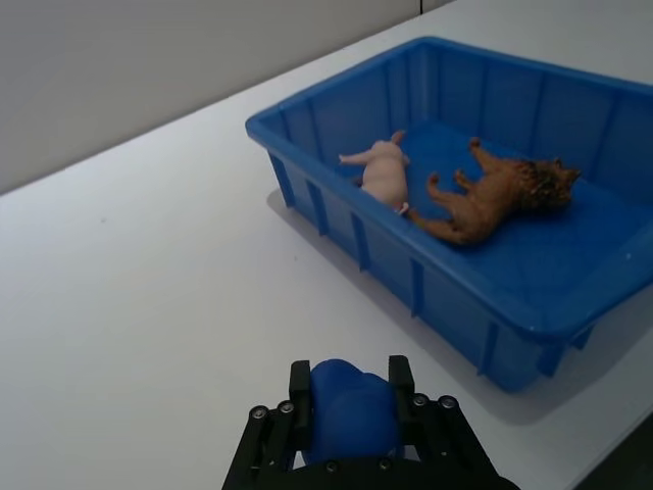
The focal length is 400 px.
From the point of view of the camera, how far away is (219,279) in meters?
0.273

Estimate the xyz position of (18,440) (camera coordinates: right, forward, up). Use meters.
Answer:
(-0.165, 0.213, -0.108)

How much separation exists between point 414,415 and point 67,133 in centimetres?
45.5

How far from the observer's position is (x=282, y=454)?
4.99 inches

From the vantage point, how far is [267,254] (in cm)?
28.1

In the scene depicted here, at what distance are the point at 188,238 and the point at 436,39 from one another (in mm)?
253

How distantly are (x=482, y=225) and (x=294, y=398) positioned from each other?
0.488 ft

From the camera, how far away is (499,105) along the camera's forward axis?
29.6cm

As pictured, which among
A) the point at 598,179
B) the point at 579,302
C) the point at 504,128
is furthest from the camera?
the point at 504,128

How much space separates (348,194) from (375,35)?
0.455 metres

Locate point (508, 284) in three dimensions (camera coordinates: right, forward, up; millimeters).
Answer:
(101, 224, -25)

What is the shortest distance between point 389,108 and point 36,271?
1.028ft

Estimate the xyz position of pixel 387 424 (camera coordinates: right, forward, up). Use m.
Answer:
(0.021, 0.144, -0.067)

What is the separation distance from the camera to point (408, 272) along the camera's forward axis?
0.198 meters

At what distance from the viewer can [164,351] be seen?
0.783ft

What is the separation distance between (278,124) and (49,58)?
27.3 cm

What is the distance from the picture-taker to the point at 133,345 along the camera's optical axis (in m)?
0.246

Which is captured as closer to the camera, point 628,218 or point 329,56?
point 628,218

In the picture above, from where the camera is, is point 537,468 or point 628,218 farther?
point 628,218

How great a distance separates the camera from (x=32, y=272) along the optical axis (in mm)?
313

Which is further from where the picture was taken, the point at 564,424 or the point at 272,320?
the point at 272,320

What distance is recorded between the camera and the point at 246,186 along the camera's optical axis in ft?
1.137

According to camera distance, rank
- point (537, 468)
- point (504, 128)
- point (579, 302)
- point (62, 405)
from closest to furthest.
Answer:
point (579, 302) → point (537, 468) → point (62, 405) → point (504, 128)
